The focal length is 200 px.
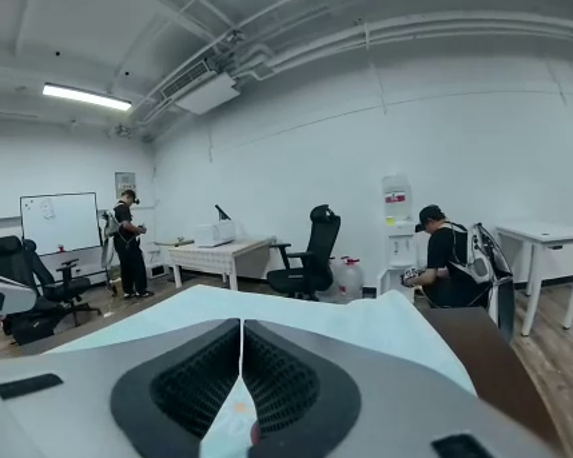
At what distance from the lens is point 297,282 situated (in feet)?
6.003

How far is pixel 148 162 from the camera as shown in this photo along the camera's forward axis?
350.1cm

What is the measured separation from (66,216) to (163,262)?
2.114m

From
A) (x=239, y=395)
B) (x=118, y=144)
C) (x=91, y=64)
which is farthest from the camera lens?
(x=118, y=144)

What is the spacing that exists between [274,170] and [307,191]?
53.9cm

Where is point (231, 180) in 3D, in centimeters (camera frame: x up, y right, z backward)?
(72.5, -80.4, -288.6)

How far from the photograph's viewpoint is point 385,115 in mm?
2014

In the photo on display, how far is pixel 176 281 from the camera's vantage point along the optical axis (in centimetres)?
218.8

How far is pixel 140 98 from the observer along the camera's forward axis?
2.248 m

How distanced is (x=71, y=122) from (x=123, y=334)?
365.8 cm

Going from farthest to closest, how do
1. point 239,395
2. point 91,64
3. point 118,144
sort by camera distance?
1. point 118,144
2. point 91,64
3. point 239,395

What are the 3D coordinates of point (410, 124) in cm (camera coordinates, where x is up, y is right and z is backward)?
(107.9, 136.2, -192.4)

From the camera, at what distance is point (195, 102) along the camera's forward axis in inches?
93.72

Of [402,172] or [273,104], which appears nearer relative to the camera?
[402,172]

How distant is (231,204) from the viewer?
2926 millimetres

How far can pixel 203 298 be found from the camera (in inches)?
28.89

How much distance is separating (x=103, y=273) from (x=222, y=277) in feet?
6.852

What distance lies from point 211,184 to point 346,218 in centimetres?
209.9

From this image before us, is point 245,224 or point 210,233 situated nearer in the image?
point 210,233

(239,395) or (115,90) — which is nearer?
(239,395)

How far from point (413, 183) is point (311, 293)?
152.4 cm

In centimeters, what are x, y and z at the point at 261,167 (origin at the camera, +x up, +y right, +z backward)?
(84.1, -33.0, -267.4)

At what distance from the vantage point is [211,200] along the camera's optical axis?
10.066ft
